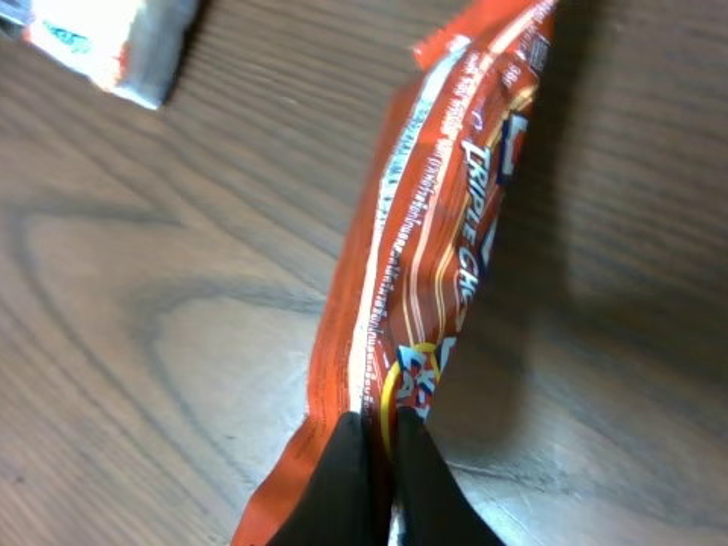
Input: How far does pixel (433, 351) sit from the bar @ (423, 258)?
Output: 0.018 m
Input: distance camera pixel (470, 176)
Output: 0.101 m
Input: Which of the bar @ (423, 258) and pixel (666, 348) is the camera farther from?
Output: Pixel (666, 348)
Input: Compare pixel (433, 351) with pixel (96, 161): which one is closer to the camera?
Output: Pixel (433, 351)
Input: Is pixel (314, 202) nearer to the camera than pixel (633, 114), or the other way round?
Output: Pixel (633, 114)
